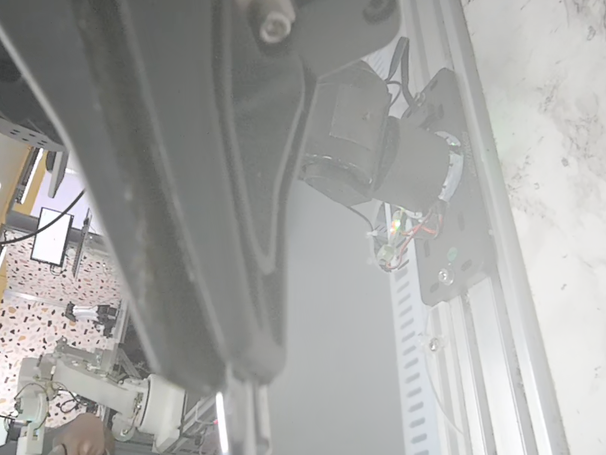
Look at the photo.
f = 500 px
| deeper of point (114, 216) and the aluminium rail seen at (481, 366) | the aluminium rail seen at (481, 366) |
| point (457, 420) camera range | 35 centimetres |
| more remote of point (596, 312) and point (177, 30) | point (596, 312) |
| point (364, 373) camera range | 47 centimetres |
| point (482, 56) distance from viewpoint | 44 centimetres |
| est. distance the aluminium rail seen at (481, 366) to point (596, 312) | 9 centimetres |
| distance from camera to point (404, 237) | 46 centimetres |
